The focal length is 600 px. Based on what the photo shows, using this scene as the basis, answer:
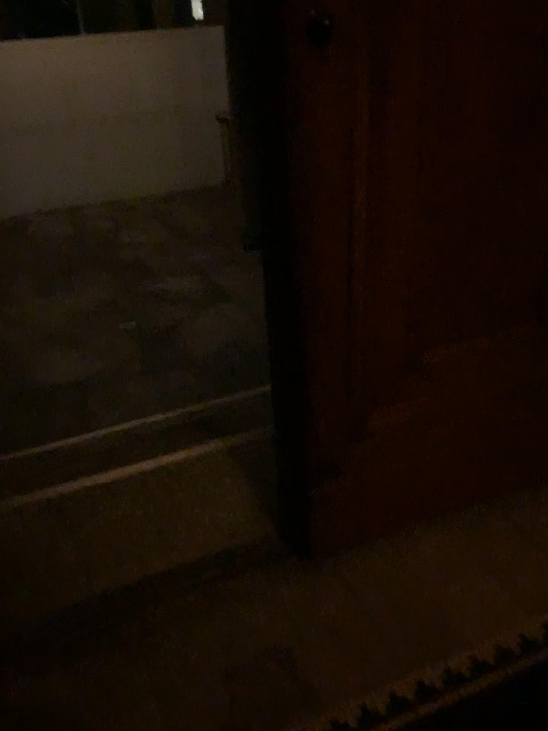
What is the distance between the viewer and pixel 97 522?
2006 millimetres

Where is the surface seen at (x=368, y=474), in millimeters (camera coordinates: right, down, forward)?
(292, 356, 1848)

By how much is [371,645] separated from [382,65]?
1413 mm

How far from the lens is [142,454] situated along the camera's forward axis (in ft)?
7.95

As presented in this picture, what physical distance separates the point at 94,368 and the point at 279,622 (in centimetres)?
316

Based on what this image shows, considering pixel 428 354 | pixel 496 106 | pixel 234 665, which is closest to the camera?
pixel 496 106

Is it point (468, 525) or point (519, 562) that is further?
point (468, 525)

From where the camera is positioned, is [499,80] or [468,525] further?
[468,525]

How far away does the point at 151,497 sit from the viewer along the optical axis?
2.10m

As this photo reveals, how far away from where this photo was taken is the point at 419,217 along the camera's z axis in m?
1.52

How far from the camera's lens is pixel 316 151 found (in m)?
1.31

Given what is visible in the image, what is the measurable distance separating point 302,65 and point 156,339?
148 inches

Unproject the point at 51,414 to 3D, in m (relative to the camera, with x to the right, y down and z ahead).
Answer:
(-1.44, 0.37, 3.93)

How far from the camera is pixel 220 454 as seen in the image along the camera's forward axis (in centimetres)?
229

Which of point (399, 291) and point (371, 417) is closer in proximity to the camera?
point (399, 291)

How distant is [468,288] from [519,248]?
0.18m

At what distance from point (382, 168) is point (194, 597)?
1.28 metres

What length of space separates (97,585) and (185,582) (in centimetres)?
26

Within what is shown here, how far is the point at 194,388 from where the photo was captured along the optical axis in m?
4.09

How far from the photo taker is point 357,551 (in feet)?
6.17

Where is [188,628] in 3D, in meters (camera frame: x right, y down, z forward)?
(-0.23, 0.75, 1.66)

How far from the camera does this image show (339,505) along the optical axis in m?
1.86

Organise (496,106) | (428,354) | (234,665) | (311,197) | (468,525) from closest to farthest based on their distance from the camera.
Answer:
(311,197), (496,106), (234,665), (428,354), (468,525)
